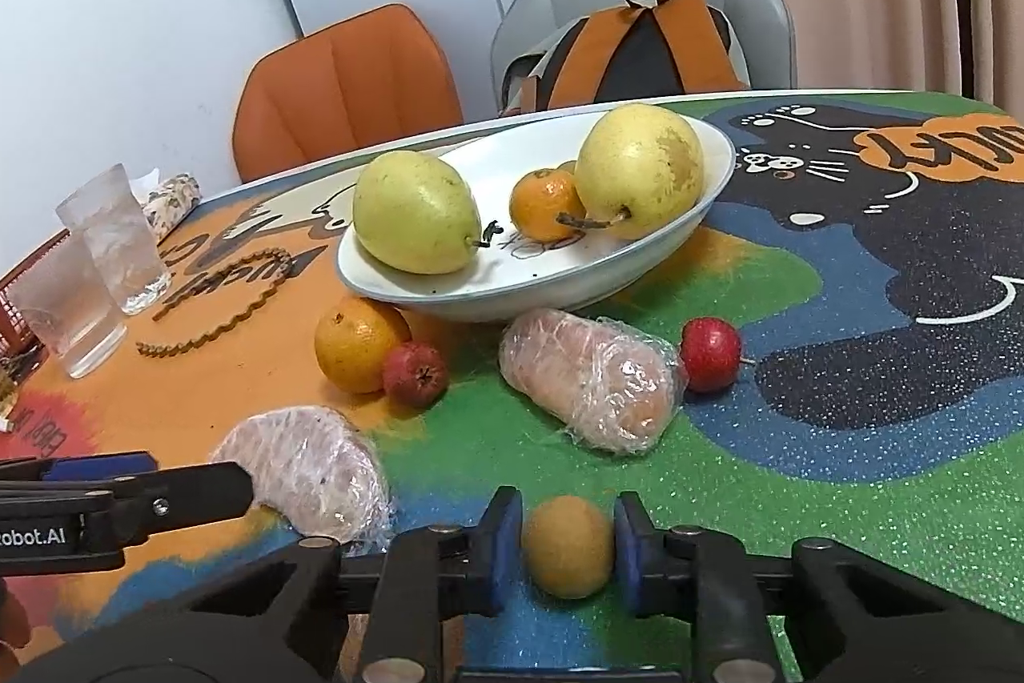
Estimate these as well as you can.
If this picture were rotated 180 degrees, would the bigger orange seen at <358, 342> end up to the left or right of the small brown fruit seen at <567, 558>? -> right
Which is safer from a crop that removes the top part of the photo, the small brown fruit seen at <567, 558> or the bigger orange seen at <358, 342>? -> the small brown fruit
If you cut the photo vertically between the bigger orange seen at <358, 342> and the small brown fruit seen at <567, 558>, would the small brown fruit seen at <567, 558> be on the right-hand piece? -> yes
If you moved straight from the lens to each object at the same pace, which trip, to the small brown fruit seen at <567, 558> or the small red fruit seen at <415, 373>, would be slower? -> the small red fruit
